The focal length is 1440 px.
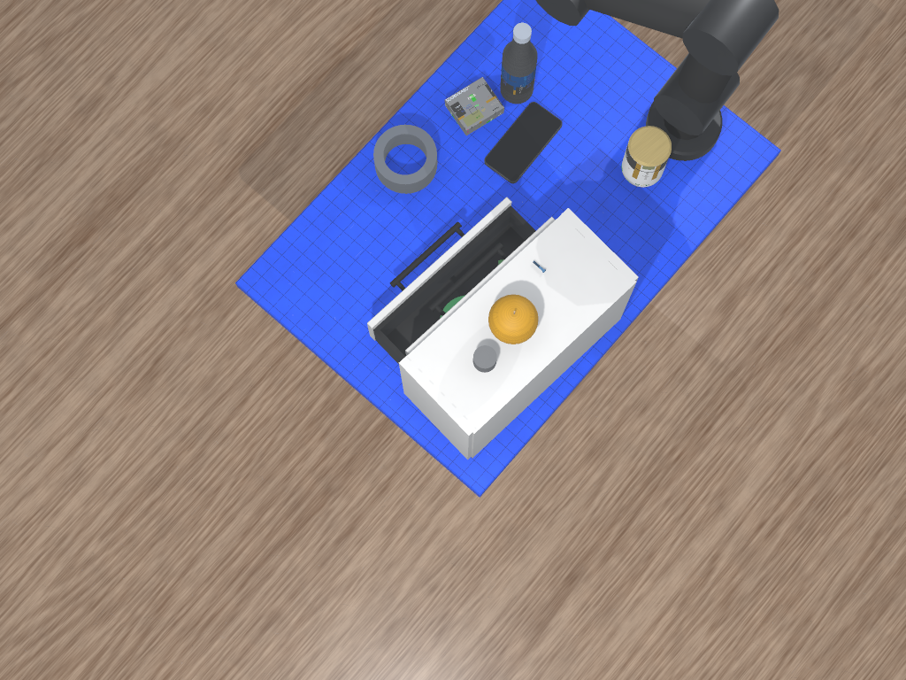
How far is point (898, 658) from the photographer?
10.316ft

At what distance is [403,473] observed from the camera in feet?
10.643

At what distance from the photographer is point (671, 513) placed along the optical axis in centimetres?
322.1

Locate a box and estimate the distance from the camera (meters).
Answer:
(474, 106), 2.556 meters

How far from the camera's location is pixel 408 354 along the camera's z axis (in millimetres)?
2236

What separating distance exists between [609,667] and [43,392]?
1.414 meters

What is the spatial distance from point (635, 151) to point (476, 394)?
21.13 inches

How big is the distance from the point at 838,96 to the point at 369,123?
3.696ft

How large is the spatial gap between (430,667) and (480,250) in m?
1.086

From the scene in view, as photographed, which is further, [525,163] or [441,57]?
[441,57]

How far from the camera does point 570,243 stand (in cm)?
227.9

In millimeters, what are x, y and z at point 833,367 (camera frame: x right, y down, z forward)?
(872, 64, 3299)

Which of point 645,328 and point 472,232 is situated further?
point 645,328

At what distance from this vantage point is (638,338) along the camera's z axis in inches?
130.59

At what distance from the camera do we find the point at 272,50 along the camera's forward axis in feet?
11.451

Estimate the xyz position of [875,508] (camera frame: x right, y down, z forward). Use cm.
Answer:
(94.5, 37.7, 322.2)

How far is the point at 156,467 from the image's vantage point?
10.659 ft
